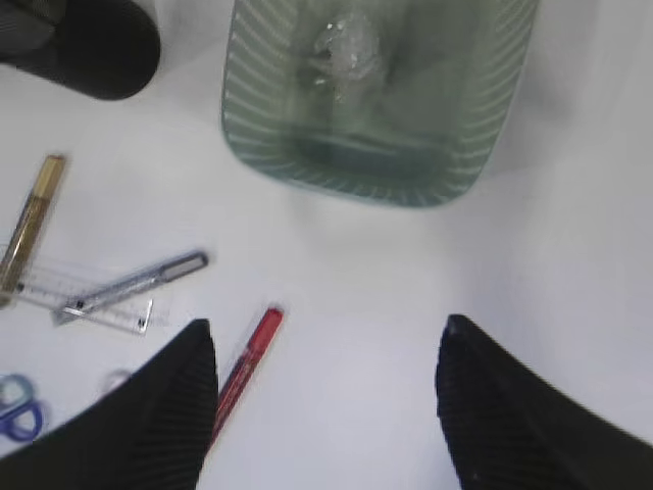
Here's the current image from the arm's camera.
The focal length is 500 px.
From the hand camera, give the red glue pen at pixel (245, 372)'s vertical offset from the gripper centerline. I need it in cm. Down: 17.2 cm
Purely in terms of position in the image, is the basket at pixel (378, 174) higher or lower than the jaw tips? Higher
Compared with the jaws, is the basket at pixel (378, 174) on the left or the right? Right
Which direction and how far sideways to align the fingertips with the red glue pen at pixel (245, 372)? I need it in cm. Left: 5.4 cm
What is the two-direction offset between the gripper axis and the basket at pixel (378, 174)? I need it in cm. Right: 4.3 cm, then down: 4.0 cm
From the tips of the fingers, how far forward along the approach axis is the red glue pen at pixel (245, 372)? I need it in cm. Approx. 18.7 cm
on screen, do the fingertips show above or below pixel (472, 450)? Above
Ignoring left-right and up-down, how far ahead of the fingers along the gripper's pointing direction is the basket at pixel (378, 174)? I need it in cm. Approx. 23.7 cm
